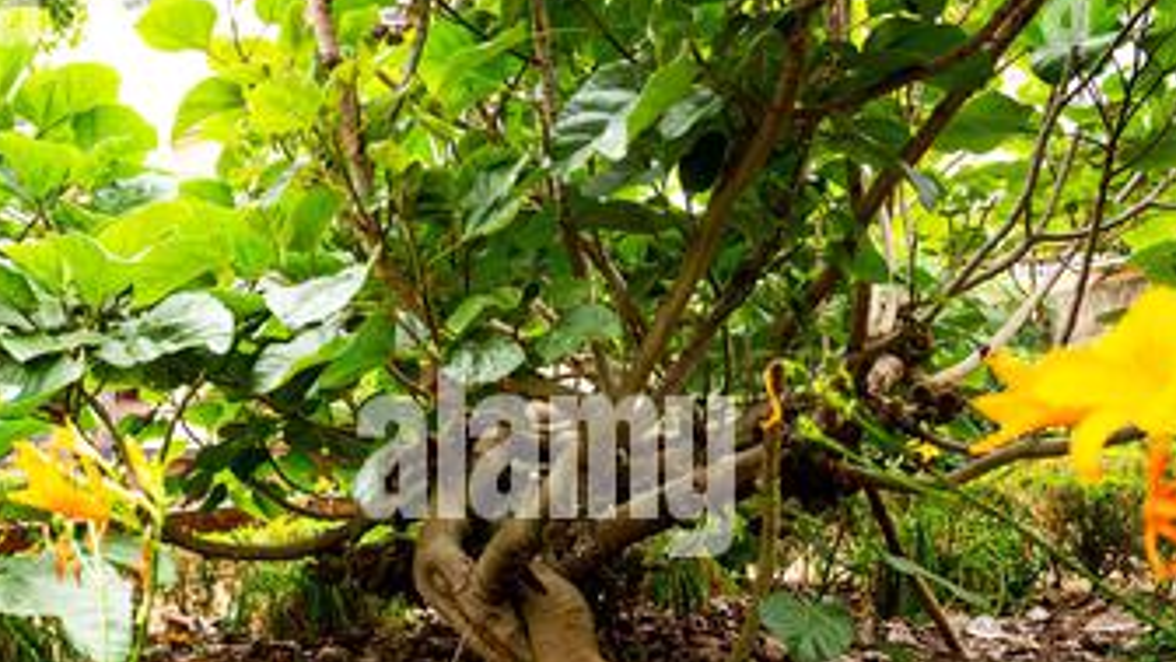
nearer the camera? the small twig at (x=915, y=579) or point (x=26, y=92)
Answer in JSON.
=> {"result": "point (x=26, y=92)"}
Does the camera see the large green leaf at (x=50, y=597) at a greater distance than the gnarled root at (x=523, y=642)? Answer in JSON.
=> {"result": false}
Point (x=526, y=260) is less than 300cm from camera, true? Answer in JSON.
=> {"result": true}
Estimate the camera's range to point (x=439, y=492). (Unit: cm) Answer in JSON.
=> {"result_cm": 237.9}
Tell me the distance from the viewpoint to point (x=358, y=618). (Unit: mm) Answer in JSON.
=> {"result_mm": 3008}
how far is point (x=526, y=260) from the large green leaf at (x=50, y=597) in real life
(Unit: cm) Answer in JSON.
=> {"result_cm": 92.6}
